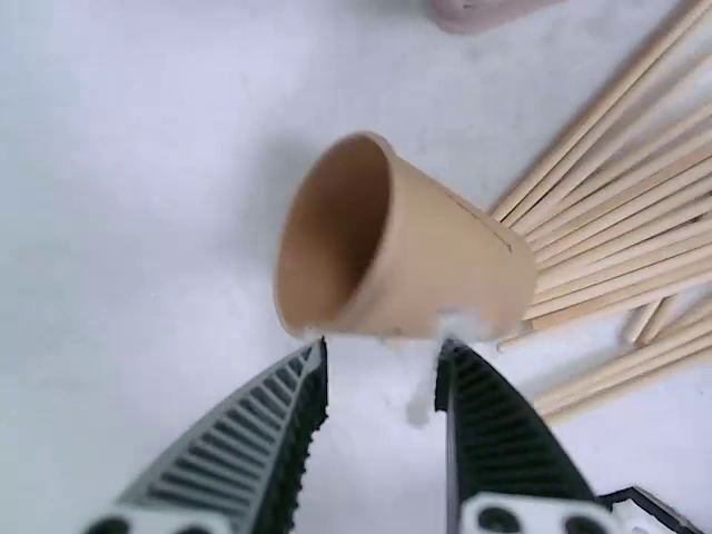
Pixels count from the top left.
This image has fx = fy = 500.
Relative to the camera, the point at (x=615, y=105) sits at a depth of 21.3cm.
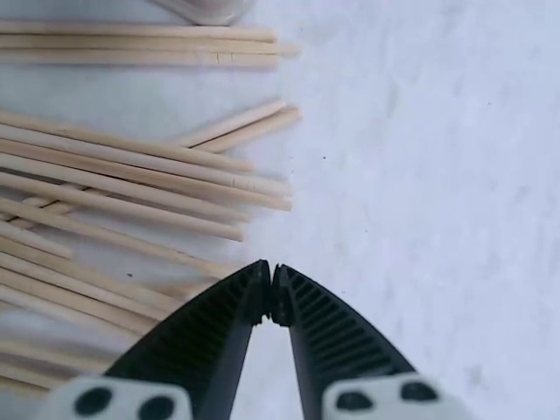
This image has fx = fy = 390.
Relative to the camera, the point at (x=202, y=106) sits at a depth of 16.4cm.
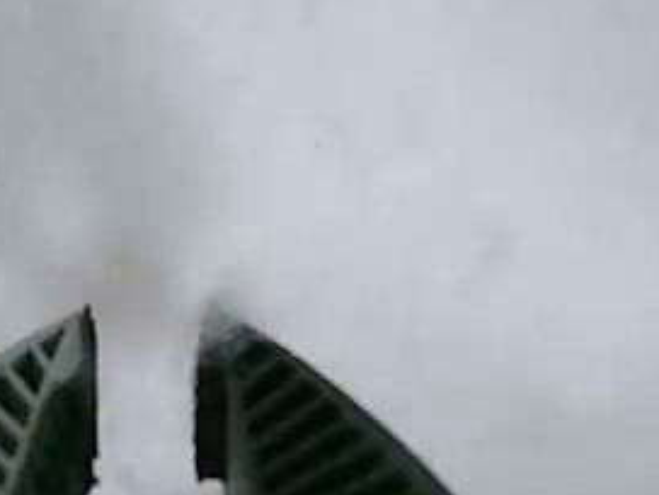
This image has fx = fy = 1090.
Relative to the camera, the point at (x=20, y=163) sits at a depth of 13.0cm.
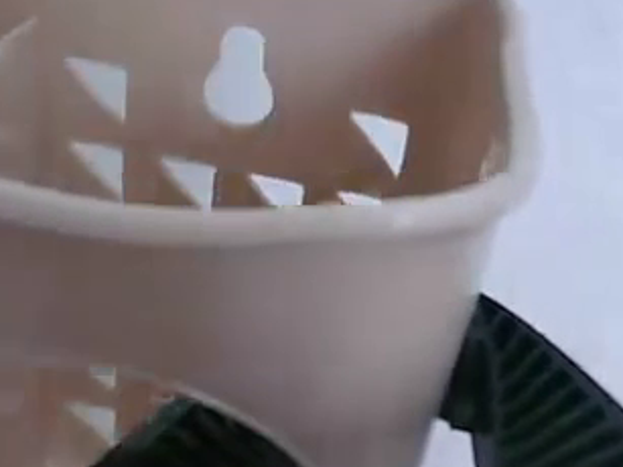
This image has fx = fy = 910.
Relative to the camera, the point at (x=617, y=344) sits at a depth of 26.7cm.
